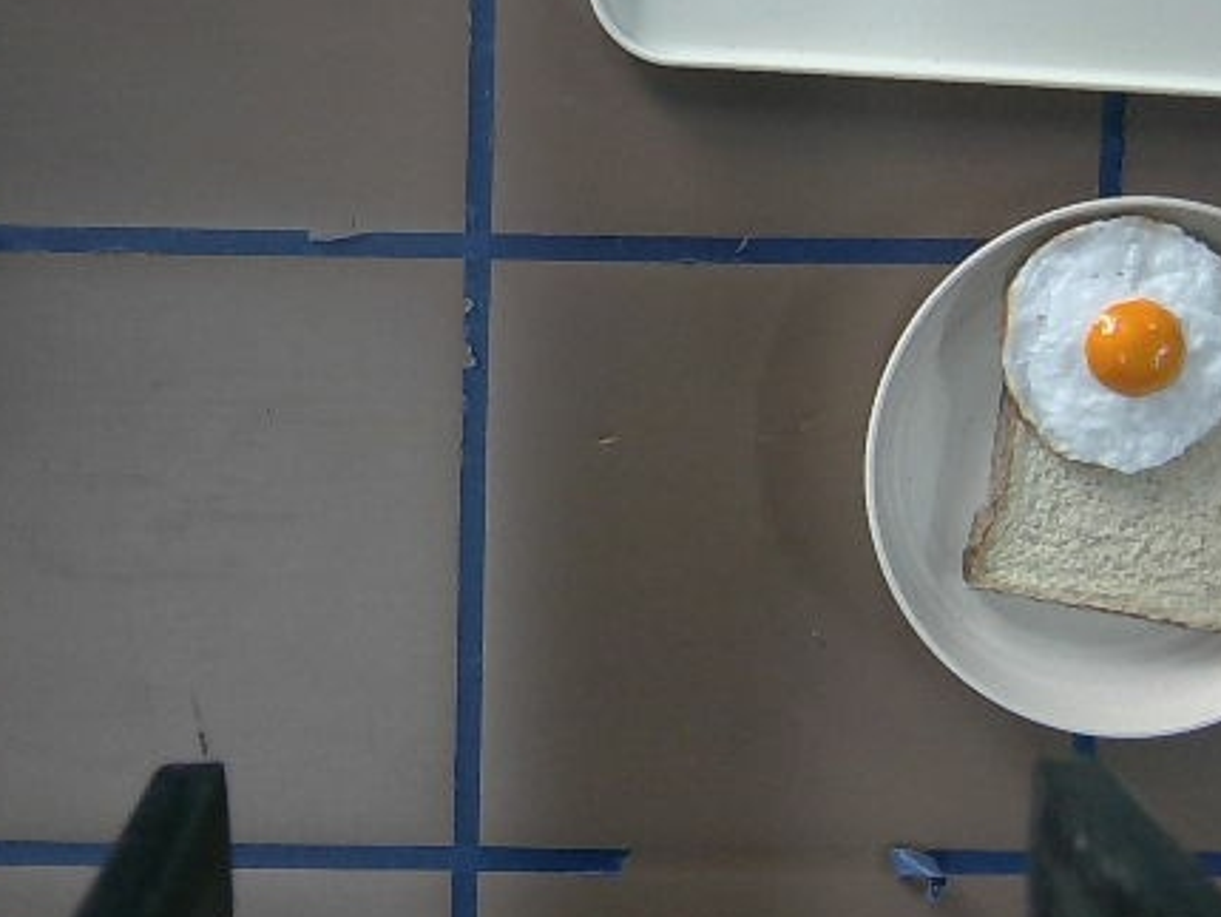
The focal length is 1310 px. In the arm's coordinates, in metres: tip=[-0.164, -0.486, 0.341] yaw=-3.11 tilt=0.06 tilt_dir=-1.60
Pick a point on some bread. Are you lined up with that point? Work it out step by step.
Bread: at (1162, 543)
Spot straight below the gripper: (546, 429)
Offset right in the picture ≈ 0.231 m
Offset up in the picture ≈ -0.043 m
Picture right, in the arm's axes = (cos(yaw), sin(yaw)) = (cos(-3.11), sin(-3.11)) = (-1.000, -0.032)
Picture up, in the arm's axes = (-sin(yaw), cos(yaw)) = (0.032, -1.000)
Move = offset right × picture right + offset up × picture up = 0.231 × (-1.000, -0.032) + (-0.043) × (0.032, -1.000) = (-0.232, 0.036) m
New position = tip + move = (-0.164, -0.486) + (-0.232, 0.036) = (-0.396, -0.450) m
Length of the move = √((-0.232)² + 0.036²) = 0.235 m
Lined up (within 0.02 m)? 0.235 ≥ 0.02, so no
